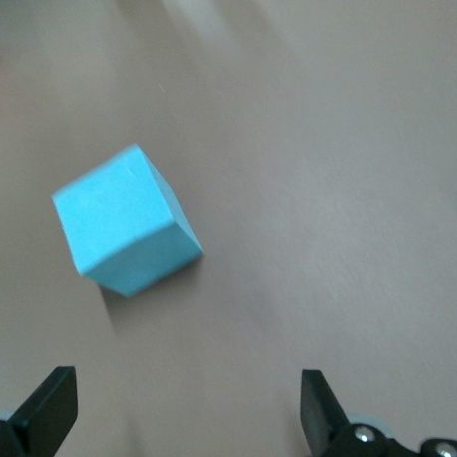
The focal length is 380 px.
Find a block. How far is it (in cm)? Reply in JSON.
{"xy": [126, 221], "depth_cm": 22.3}
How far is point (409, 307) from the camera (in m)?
0.225
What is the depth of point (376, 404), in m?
0.212
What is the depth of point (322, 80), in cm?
29.4
